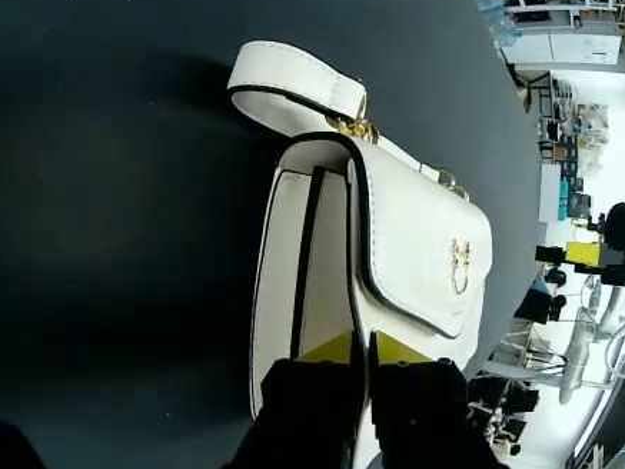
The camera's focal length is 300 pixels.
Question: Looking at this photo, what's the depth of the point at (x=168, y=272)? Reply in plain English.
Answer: I'd say 0.109 meters.

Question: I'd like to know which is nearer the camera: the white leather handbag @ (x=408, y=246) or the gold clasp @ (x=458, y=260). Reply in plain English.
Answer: The white leather handbag is in front.

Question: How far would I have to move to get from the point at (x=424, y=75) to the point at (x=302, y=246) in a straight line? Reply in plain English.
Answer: Looks like 0.199 meters.

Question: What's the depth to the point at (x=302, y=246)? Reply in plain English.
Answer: Around 0.125 meters.

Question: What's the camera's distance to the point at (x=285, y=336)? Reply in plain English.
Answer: Maybe 0.132 meters.

